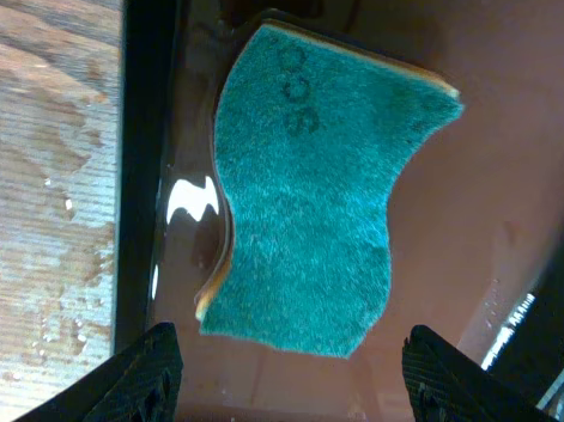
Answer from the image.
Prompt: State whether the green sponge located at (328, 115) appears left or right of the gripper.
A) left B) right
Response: B)

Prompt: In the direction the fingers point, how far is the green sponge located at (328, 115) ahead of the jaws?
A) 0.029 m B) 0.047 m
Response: B)

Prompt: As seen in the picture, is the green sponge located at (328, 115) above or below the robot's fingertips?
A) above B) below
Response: A)

